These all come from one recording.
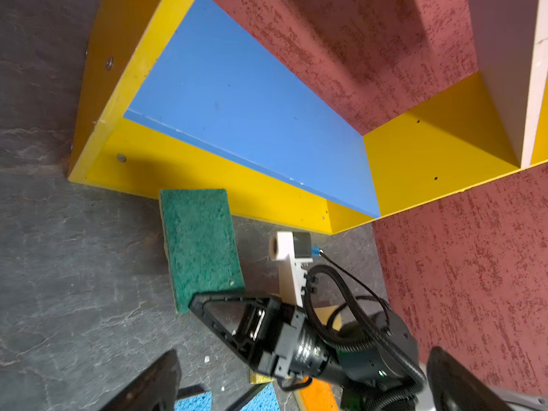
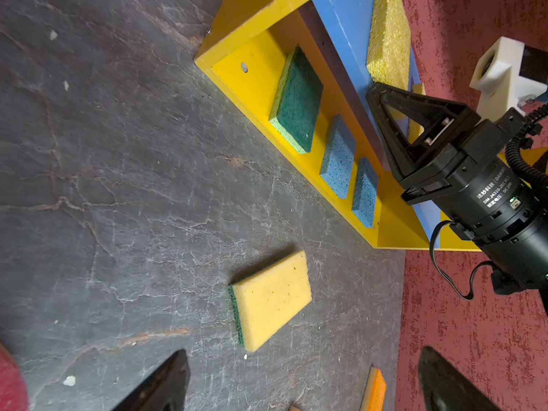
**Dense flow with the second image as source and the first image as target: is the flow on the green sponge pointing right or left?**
left

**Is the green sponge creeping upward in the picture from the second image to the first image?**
no

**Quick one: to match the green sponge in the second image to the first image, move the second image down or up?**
down

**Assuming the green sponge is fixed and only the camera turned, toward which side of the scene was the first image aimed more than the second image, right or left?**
right

